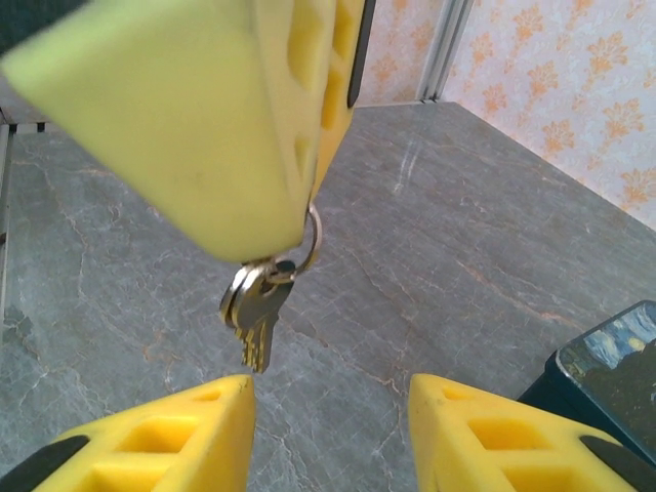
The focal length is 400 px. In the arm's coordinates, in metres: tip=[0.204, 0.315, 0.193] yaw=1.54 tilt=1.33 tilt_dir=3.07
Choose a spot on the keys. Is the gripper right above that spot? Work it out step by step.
Keys: at (253, 308)
Going straight down, the gripper lands: below the picture
Gap right in the picture ≈ -0.019 m
Gap up in the picture ≈ -0.005 m (measured parallel to the ground, though from here the point appears above the landing spot)
Picture right, in the arm's axes = (cos(yaw), sin(yaw)) = (cos(1.54), sin(1.54)) = (0.031, 1.000)
Picture up, in the arm's axes = (-sin(yaw), cos(yaw)) = (-1.000, 0.031)
Move = gap right × picture right + gap up × picture up = -0.019 × (0.031, 1.000) + (-0.005) × (-1.000, 0.031) = (0.004, -0.019) m
New position = tip + move = (0.204, 0.315) + (0.004, -0.019) = (0.208, 0.296) m
Distance to move = √(0.004² + (-0.019)²) = 0.019 m
Lined up (within 0.02 m)? 0.019 < 0.02, so yes
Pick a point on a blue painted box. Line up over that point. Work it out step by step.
Blue painted box: at (616, 359)
Going straight down, the gripper lands: below the picture
Gap right in the picture ≈ 0.197 m
Gap up in the picture ≈ 0.096 m
Picture right, in the arm's axes = (cos(yaw), sin(yaw)) = (cos(1.54), sin(1.54)) = (0.031, 1.000)
Picture up, in the arm's axes = (-sin(yaw), cos(yaw)) = (-1.000, 0.031)
Move = gap right × picture right + gap up × picture up = 0.197 × (0.031, 1.000) + 0.096 × (-1.000, 0.031) = (-0.090, 0.200) m
New position = tip + move = (0.204, 0.315) + (-0.090, 0.200) = (0.114, 0.515) m
Distance to move = √((-0.090)² + 0.200²) = 0.219 m
Lined up before moving (within 0.02 m)? 0.219 ≥ 0.02, so no
